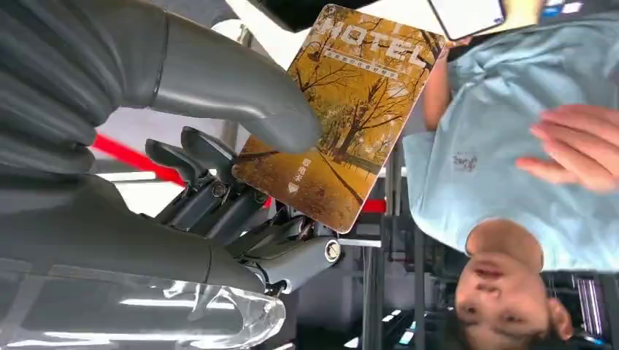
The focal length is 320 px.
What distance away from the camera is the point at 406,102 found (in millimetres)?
125

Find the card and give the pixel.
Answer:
(343, 116)

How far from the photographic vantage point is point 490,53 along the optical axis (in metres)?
0.561

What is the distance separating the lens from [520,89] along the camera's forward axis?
533mm

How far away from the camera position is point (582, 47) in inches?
19.45

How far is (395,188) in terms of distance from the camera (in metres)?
1.390

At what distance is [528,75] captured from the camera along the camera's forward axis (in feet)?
1.743

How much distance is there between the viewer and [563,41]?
19.78 inches

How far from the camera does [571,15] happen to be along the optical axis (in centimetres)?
43.3
